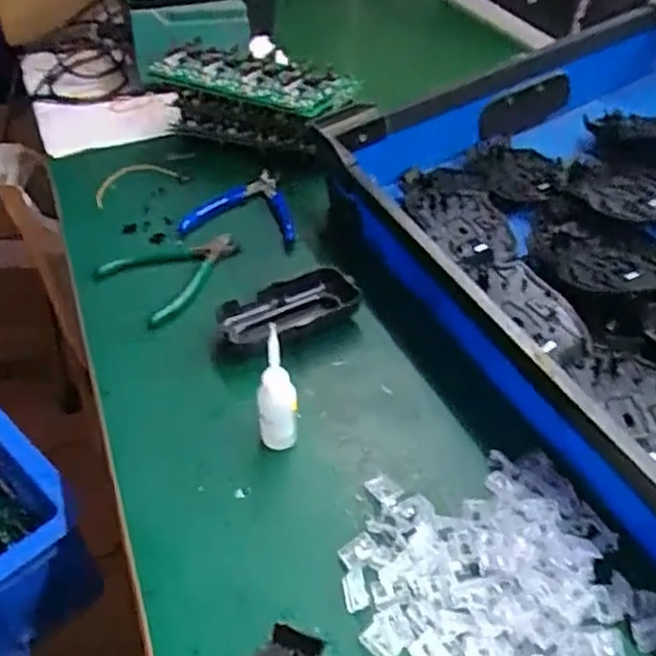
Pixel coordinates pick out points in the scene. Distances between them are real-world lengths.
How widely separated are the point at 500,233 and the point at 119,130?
472mm

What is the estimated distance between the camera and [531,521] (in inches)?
15.82

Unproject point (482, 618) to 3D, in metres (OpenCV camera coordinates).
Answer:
(0.083, 0.155, 0.362)

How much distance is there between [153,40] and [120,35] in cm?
5.0

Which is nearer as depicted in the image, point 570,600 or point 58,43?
point 570,600

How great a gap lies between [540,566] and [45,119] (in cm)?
75.6

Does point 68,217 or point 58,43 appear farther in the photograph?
point 58,43

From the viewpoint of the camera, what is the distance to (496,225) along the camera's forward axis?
1.910 ft

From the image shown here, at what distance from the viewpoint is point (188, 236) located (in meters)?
0.630

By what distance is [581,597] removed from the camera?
0.366m

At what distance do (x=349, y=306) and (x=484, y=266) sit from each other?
113 millimetres

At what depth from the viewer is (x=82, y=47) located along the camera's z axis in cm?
93.3

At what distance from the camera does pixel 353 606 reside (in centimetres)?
37.4

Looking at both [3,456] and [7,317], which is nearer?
[3,456]

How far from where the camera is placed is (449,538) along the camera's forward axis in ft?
1.296

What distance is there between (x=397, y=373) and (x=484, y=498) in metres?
0.117

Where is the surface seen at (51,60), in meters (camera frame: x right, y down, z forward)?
(-0.369, -0.357, 0.905)

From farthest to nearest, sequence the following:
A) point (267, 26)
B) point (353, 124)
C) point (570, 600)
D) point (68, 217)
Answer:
point (267, 26), point (68, 217), point (353, 124), point (570, 600)

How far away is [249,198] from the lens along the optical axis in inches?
26.60

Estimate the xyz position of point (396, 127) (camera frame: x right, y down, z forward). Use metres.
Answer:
(0.063, -0.184, 0.620)

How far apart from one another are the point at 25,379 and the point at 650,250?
1.113 metres

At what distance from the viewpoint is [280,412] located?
434mm

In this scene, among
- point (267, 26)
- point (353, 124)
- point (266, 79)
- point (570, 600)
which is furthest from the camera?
point (267, 26)
